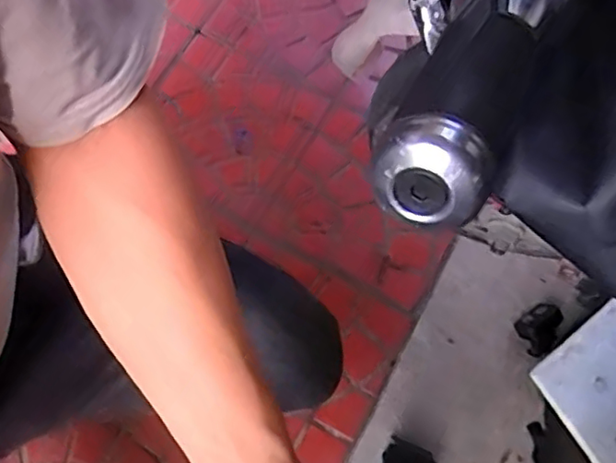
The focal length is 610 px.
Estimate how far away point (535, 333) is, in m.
0.799
